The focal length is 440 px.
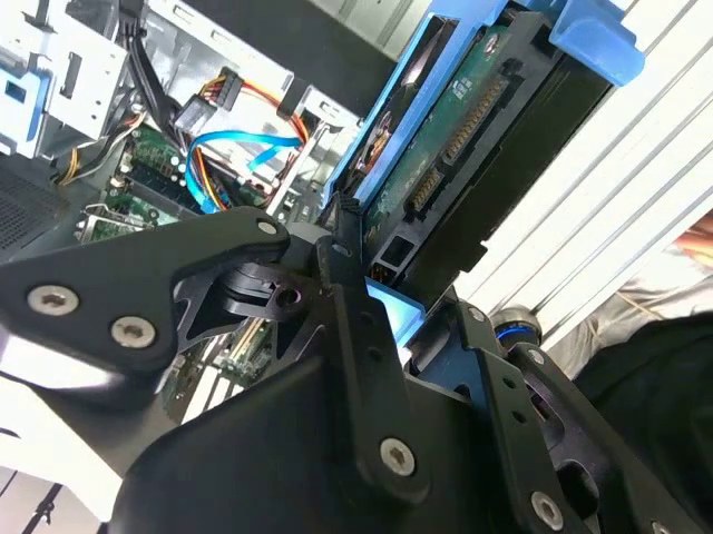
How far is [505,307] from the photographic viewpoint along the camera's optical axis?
53.1 centimetres

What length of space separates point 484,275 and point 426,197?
411 millimetres

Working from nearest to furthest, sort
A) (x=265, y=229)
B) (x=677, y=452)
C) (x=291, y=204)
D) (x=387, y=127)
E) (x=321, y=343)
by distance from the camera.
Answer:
(x=321, y=343) → (x=265, y=229) → (x=387, y=127) → (x=291, y=204) → (x=677, y=452)

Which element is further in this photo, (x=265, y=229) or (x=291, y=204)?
(x=291, y=204)

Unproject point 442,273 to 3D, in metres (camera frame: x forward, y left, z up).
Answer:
(0.127, -0.025, -0.002)

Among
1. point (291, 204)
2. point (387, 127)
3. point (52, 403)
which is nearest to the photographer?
point (52, 403)

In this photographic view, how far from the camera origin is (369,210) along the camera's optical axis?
0.148 meters

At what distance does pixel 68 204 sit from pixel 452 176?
434mm

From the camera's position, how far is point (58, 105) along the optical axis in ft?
0.874

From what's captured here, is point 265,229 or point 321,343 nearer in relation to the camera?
point 321,343

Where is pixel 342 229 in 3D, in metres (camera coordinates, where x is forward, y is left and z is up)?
(0.133, 0.004, 0.011)

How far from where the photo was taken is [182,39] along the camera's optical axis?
1.107ft

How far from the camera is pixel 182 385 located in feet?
1.722

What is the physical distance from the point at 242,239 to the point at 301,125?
0.832 ft

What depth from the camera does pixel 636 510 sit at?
0.079 meters

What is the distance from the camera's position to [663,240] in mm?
472

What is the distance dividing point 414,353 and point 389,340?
0.046 m

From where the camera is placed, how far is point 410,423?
7.0cm

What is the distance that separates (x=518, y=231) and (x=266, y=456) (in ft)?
1.510

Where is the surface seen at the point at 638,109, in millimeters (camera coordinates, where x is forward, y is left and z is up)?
(405, -264, 144)

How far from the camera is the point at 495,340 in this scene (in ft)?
0.393

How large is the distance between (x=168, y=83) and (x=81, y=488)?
36.8 cm

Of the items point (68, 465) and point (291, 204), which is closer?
point (68, 465)
